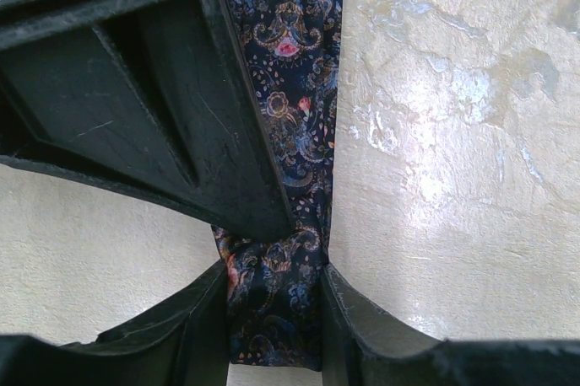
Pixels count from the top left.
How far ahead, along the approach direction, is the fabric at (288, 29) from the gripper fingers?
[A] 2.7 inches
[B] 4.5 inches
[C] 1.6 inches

A

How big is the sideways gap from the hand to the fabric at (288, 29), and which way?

Right 0.2 inches

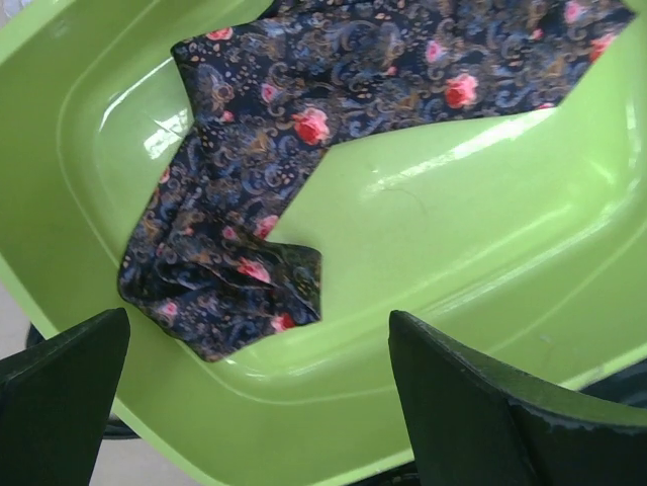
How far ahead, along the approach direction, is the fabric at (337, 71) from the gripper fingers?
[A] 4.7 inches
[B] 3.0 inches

A

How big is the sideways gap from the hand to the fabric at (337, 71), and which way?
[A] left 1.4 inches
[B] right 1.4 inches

B

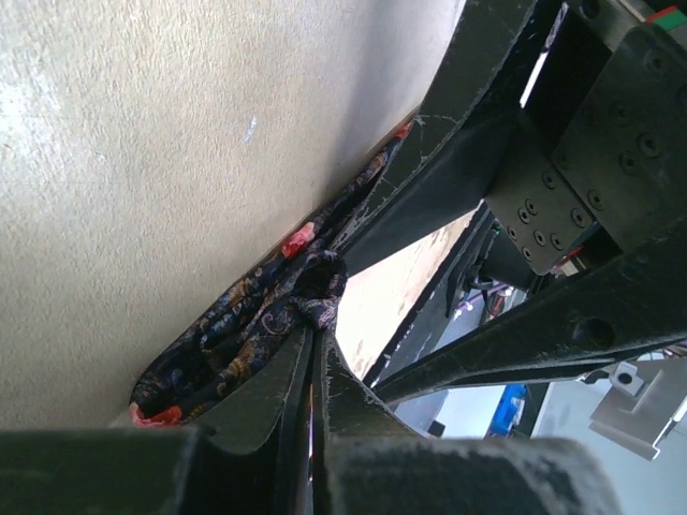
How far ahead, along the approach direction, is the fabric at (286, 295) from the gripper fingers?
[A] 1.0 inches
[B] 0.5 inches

B

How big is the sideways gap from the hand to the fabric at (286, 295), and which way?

Left 0.4 inches

